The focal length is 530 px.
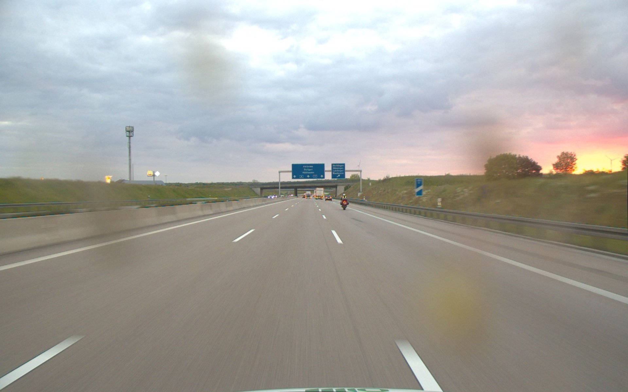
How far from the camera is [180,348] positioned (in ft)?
17.2

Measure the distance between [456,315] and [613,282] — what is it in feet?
15.2

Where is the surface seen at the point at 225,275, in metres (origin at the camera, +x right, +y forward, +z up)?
(-1.76, 9.93, -1.48)

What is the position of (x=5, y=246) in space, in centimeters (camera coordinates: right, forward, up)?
(-754, 1270, -123)

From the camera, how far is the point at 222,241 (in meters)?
16.8

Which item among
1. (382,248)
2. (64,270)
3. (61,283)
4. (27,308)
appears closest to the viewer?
(27,308)

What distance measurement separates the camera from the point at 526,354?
519 centimetres

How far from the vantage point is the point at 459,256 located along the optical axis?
13.2 metres

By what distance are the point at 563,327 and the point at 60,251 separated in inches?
471

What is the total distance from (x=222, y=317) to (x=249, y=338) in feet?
3.52

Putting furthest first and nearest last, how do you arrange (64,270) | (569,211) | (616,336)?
(569,211), (64,270), (616,336)

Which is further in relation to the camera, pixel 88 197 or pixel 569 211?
pixel 88 197

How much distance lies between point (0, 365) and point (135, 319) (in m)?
1.81

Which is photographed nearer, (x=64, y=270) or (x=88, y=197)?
(x=64, y=270)

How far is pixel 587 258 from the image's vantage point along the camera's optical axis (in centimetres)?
1343

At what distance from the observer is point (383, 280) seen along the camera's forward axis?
9557 mm

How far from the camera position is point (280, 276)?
985 centimetres

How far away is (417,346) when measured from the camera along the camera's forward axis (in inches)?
212

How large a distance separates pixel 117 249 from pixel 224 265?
14.8 feet

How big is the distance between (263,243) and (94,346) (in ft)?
36.5

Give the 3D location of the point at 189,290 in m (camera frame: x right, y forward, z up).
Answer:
(-2.06, 8.38, -1.48)

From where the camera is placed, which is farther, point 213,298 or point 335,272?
point 335,272

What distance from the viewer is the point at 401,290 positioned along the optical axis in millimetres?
8508
